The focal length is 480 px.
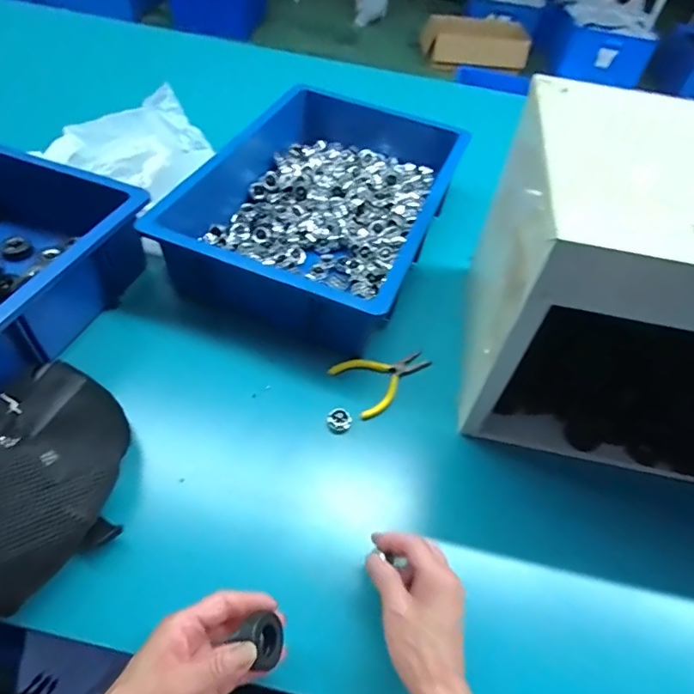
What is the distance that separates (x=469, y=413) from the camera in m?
0.520

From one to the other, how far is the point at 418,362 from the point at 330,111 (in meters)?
0.489

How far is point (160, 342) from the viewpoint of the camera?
1.973ft

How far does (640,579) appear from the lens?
50.5cm

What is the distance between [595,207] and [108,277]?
53.8 centimetres

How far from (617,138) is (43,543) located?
0.622 m

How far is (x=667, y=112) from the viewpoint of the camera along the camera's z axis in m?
0.508

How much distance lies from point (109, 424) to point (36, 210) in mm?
456

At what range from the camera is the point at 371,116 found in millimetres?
831

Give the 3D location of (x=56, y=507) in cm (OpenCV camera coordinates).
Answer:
(-24.3, 13.4, 40.2)

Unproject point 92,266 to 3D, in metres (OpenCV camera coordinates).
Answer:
(-0.293, -0.092, 0.554)

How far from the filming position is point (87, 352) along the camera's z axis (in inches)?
22.99

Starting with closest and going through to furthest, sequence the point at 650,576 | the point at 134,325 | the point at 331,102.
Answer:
the point at 650,576 → the point at 134,325 → the point at 331,102

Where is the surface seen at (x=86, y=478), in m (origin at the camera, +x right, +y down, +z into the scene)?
(-0.232, 0.117, 0.428)

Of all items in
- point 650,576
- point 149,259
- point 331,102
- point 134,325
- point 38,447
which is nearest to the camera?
point 38,447

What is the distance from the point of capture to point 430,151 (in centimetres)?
82.1

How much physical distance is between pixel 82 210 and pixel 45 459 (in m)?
0.515

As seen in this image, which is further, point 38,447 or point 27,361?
point 27,361

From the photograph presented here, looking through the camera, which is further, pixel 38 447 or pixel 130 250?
pixel 130 250

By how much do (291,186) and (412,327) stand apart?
11.67 inches

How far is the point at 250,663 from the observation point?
33.2 cm

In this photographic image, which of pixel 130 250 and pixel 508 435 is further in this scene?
pixel 130 250

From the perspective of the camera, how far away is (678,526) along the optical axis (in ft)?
1.665
